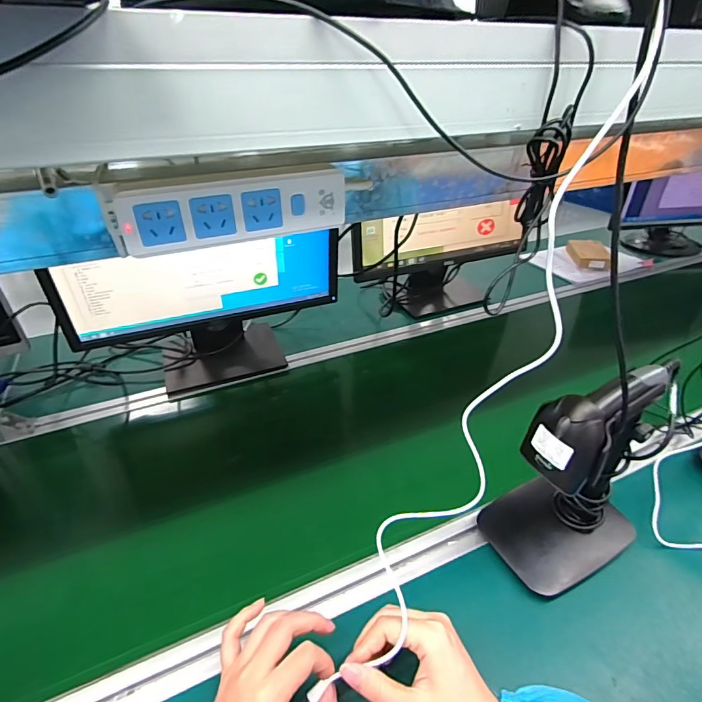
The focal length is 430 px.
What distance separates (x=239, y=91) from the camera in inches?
8.68

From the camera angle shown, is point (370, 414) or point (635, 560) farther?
point (370, 414)

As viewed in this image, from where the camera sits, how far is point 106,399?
2.612 feet

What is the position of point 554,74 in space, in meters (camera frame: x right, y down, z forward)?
(0.133, -0.180, 0.282)

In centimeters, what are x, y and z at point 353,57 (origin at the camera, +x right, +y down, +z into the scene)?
(0.1, -15.4, 22.7)

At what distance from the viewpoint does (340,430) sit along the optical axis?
1.104 meters

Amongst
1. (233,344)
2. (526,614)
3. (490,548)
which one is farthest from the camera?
(233,344)

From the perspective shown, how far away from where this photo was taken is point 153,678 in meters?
0.436

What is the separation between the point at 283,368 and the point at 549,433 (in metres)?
0.547

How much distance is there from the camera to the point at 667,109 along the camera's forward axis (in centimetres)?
54.0

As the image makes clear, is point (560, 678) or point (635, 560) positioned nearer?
point (560, 678)

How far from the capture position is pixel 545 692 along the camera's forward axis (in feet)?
1.189

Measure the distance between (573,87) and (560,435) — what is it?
282mm

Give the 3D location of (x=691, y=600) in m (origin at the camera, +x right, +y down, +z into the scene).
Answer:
(0.383, 0.281, 0.485)

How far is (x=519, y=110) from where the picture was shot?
0.292 m

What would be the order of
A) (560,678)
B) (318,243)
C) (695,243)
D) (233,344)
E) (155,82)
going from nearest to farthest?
(155,82) → (560,678) → (318,243) → (233,344) → (695,243)

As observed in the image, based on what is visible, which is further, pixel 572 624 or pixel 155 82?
pixel 572 624

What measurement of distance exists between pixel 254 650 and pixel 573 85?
0.497 metres

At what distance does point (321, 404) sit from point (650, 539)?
0.693 metres

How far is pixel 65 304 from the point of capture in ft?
2.232

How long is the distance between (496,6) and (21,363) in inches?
40.80

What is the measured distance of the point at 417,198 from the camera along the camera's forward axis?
477mm

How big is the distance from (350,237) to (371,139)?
2.146 feet
